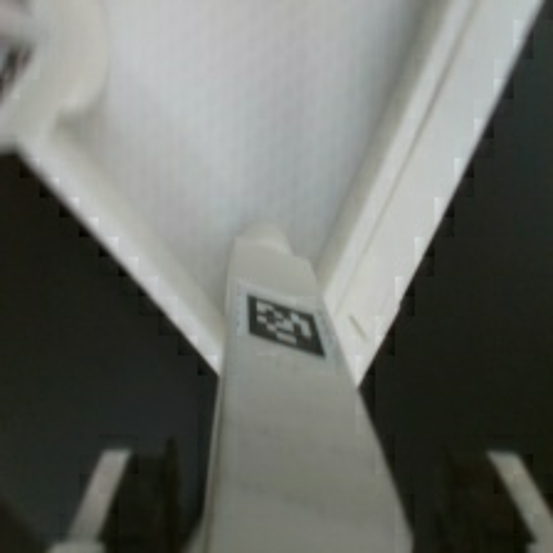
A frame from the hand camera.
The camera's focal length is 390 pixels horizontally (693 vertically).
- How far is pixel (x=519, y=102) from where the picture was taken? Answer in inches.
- 7.6 inches
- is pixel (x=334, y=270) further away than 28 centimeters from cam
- No
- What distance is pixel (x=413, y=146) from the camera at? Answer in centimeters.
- 16.3 centimeters
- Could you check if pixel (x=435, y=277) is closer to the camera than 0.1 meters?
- No
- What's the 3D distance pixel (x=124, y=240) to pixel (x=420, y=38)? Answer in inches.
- 5.5 inches
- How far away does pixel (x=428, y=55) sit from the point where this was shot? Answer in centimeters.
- 16.1 centimeters
